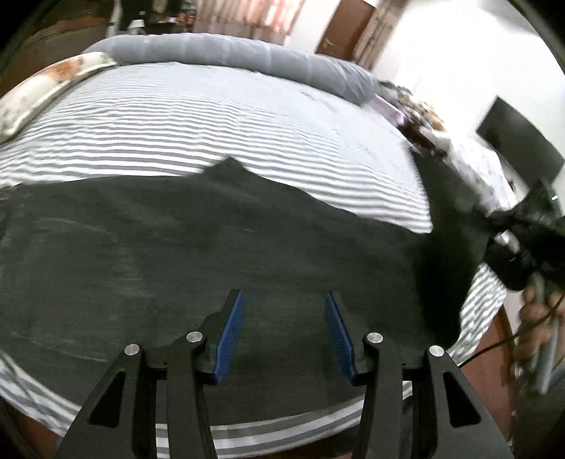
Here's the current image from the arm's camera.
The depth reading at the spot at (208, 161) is 0.249 metres.
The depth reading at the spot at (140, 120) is 0.262 metres.
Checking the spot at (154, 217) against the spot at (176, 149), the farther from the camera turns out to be the spot at (176, 149).
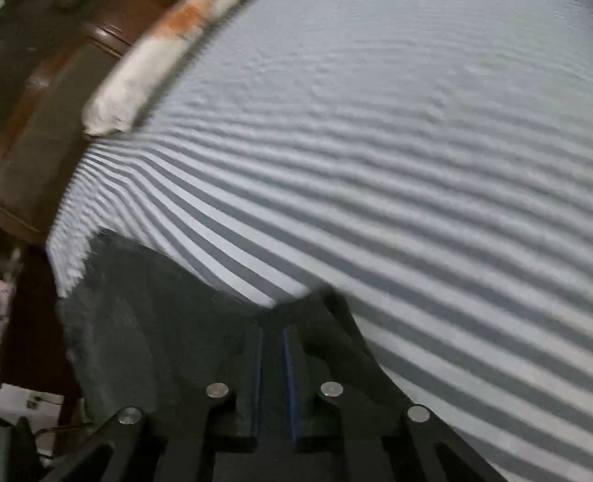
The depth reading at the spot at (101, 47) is 0.650 metres.
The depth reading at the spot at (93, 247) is 0.331 metres.
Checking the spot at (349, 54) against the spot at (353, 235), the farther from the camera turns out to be the spot at (349, 54).
